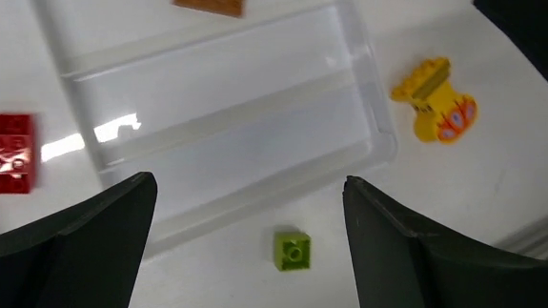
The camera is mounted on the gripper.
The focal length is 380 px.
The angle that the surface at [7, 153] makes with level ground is 2°.
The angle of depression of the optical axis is 71°.
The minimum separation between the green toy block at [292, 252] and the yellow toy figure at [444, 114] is 16.3 cm.
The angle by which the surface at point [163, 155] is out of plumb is 88°.
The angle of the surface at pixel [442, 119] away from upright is 85°.
